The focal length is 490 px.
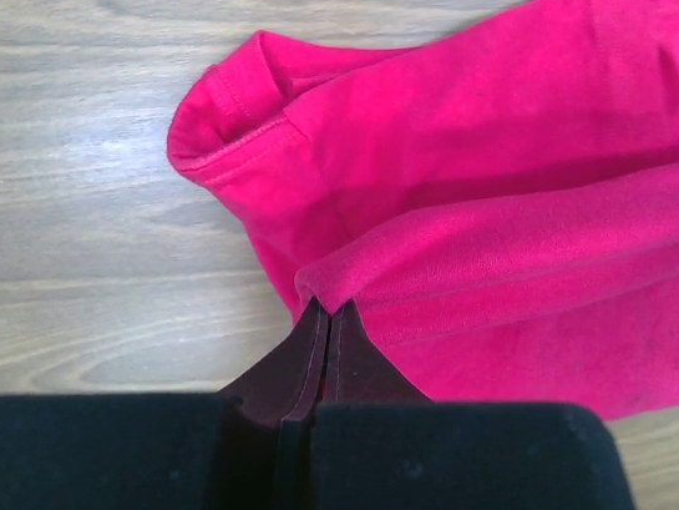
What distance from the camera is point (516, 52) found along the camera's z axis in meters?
0.218

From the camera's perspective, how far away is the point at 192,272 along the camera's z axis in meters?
0.238

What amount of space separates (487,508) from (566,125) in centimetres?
23.8

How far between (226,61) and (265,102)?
25mm

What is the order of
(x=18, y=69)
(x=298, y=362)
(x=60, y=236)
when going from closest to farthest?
(x=298, y=362), (x=18, y=69), (x=60, y=236)

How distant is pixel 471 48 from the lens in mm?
216

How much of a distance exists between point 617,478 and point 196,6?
22.7 centimetres

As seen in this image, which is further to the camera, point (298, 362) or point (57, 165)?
point (57, 165)

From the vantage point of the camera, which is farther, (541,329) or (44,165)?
(541,329)

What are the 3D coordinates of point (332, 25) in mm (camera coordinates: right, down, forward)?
(-3, -102, 215)

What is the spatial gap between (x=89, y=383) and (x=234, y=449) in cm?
24.2

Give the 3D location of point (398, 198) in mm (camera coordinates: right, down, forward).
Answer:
(28, -26, 229)

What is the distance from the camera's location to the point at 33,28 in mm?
203

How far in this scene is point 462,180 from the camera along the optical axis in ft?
0.757

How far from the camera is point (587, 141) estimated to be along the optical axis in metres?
0.233

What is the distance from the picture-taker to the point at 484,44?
21.6 cm

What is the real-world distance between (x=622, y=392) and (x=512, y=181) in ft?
0.443

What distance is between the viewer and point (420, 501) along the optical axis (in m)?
0.030

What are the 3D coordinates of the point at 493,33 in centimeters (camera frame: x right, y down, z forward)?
(7.0, -10.0, 21.5)

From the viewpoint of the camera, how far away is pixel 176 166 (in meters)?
0.206

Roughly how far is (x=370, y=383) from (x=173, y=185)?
0.568ft

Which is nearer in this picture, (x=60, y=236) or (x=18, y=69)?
(x=18, y=69)

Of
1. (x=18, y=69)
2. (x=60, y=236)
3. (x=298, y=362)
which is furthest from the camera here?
(x=60, y=236)
